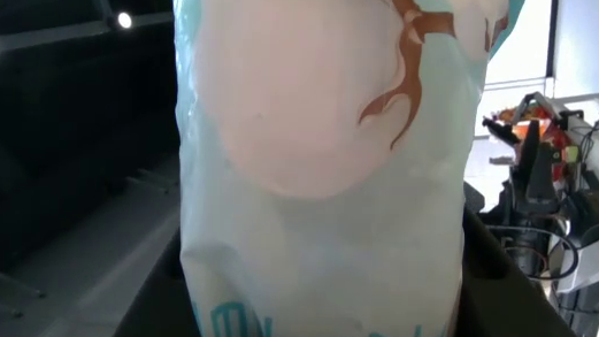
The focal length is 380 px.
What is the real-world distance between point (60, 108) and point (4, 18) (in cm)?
81.4

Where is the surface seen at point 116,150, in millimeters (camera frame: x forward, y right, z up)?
(3901, -1914, 191)

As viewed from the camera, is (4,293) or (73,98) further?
(73,98)

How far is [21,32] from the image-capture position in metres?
2.709

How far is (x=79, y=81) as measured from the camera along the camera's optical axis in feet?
11.163

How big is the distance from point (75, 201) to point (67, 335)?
1.542 meters

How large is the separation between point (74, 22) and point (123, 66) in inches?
29.29

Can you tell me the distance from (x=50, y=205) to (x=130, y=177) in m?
0.972

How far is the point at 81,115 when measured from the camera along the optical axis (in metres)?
3.457

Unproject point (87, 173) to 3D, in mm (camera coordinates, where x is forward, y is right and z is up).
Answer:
(3565, -2033, -45)

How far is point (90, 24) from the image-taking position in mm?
3272

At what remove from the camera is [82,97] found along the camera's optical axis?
343.5cm

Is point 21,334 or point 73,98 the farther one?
point 73,98

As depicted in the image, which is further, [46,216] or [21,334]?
[46,216]

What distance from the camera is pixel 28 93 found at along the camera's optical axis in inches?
116.04

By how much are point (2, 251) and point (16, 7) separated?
182.7 cm

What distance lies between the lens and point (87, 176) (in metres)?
3.567

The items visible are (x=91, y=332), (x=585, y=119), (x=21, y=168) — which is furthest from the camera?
(x=21, y=168)

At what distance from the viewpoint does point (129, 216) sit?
3493 millimetres

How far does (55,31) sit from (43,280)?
75.79 inches

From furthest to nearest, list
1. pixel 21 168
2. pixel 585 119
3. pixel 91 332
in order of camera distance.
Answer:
pixel 21 168
pixel 91 332
pixel 585 119

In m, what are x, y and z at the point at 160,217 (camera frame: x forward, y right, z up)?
(3.434, -1.286, -0.459)

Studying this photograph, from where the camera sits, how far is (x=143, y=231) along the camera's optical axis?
10.606ft
